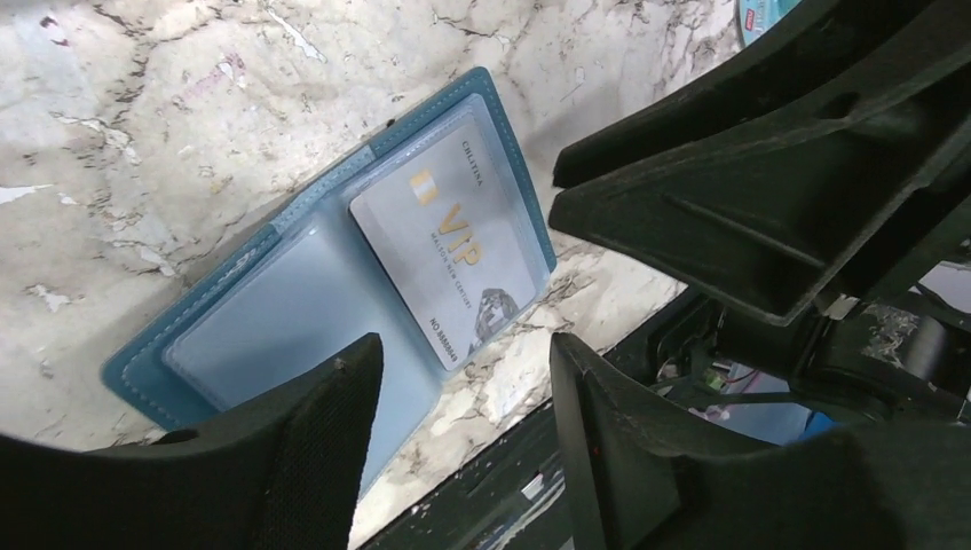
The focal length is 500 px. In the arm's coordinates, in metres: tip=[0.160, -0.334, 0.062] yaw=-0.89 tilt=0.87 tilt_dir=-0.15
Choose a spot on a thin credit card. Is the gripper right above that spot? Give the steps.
Thin credit card: at (433, 212)
Spot straight below the gripper: (391, 303)
Error right in the picture ≈ 0.018 m
Error up in the picture ≈ 0.030 m
Picture right, in the arm's axes = (cos(yaw), sin(yaw)) = (cos(-0.89), sin(-0.89)) = (0.629, -0.777)
Picture up, in the arm's axes = (-sin(yaw), cos(yaw)) = (0.777, 0.629)
Move = error right * picture right + error up * picture up = 0.018 * (0.629, -0.777) + 0.030 * (0.777, 0.629) = (0.035, 0.005) m
New position = tip + move = (0.160, -0.334) + (0.035, 0.005) = (0.195, -0.329) m
Length of the move = sqrt(0.035^2 + 0.005^2) = 0.035 m
Lined up (within 0.02 m)? 0.035 >= 0.02, so no
